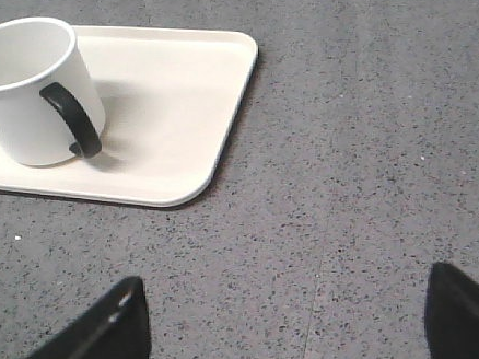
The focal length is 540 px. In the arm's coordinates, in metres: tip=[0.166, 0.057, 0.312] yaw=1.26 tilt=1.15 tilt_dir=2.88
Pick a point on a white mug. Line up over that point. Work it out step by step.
White mug: at (2, 60)
Where the gripper would land: below the picture
Error right in the picture: about -0.245 m
Error up in the picture: about 0.313 m
Picture right, in the arm's axes = (cos(yaw), sin(yaw)) = (cos(1.26), sin(1.26)) = (0.306, 0.952)
Picture up, in the arm's axes = (-sin(yaw), cos(yaw)) = (-0.952, 0.306)
Move = error right * picture right + error up * picture up = -0.245 * (0.306, 0.952) + 0.313 * (-0.952, 0.306) = (-0.373, -0.137) m
Target = tip + move = (0.166, 0.057) + (-0.373, -0.137) = (-0.207, -0.080) m
Distance to move = sqrt((-0.373)^2 + (-0.137)^2) = 0.397 m
Lined up already (within 0.02 m)? 0.397 >= 0.02, so no
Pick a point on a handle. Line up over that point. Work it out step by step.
Handle: at (86, 146)
Where the gripper would land: below the picture
Error right in the picture: about -0.169 m
Error up in the picture: about 0.235 m
Picture right, in the arm's axes = (cos(yaw), sin(yaw)) = (cos(1.26), sin(1.26)) = (0.306, 0.952)
Picture up, in the arm's axes = (-sin(yaw), cos(yaw)) = (-0.952, 0.306)
Move = error right * picture right + error up * picture up = -0.169 * (0.306, 0.952) + 0.235 * (-0.952, 0.306) = (-0.275, -0.089) m
Target = tip + move = (0.166, 0.057) + (-0.275, -0.089) = (-0.109, -0.032) m
Distance to move = sqrt((-0.275)^2 + (-0.089)^2) = 0.289 m
Lined up already (within 0.02 m)? 0.289 >= 0.02, so no
